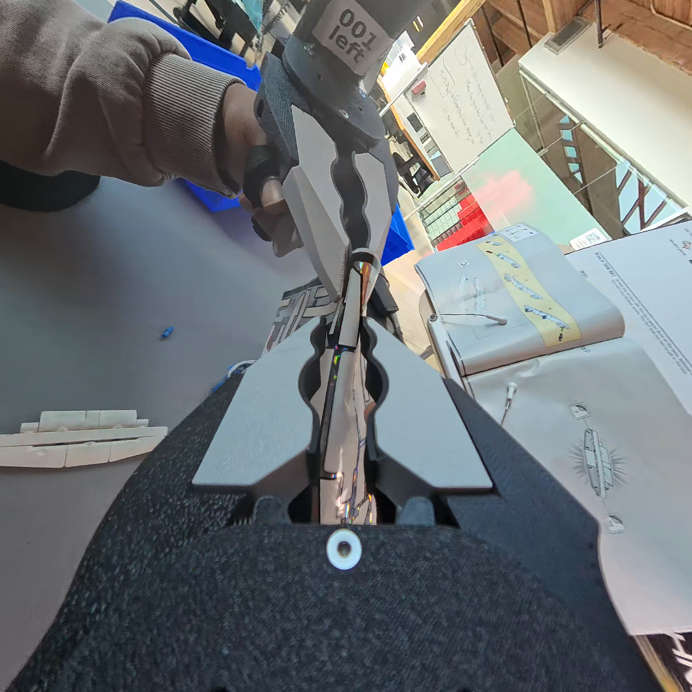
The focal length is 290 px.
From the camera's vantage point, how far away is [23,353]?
214 millimetres

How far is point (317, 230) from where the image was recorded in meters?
0.14

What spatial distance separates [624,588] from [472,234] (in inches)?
205.75

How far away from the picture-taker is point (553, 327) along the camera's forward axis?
0.36 m

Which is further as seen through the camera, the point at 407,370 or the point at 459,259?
the point at 459,259

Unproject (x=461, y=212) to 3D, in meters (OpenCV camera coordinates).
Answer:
(1.965, -2.259, 4.924)

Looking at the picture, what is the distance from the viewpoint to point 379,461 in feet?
0.23

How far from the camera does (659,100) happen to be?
3270 millimetres

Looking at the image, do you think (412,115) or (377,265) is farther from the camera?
(412,115)

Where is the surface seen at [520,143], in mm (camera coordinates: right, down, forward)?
(2625, -3048, 4365)

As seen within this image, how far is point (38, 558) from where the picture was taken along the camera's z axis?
0.583 feet

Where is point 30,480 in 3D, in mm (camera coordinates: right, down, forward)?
(-206, 88, 189)

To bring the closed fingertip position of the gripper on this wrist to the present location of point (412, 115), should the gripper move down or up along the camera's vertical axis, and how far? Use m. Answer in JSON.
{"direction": "up", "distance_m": 2.968}

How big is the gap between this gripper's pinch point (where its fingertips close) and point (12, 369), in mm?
246

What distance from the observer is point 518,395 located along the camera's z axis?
13.91 inches

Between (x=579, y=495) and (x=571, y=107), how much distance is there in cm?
573.5

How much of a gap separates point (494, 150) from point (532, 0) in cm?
283.0

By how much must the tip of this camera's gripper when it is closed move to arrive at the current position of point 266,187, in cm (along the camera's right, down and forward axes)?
(-4.4, -7.3, 0.7)

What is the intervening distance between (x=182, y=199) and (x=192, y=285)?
144 mm

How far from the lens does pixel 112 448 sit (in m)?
0.22

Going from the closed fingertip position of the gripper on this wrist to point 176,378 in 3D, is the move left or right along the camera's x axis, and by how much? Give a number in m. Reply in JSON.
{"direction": "left", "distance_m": 0.167}

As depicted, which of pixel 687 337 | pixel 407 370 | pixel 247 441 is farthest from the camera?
pixel 687 337

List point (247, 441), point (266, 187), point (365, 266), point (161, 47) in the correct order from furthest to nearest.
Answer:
point (161, 47), point (266, 187), point (365, 266), point (247, 441)

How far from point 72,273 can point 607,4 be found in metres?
7.00

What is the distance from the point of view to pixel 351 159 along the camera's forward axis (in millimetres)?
163

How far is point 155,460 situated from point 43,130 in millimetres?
267

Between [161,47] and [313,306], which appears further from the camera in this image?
[161,47]
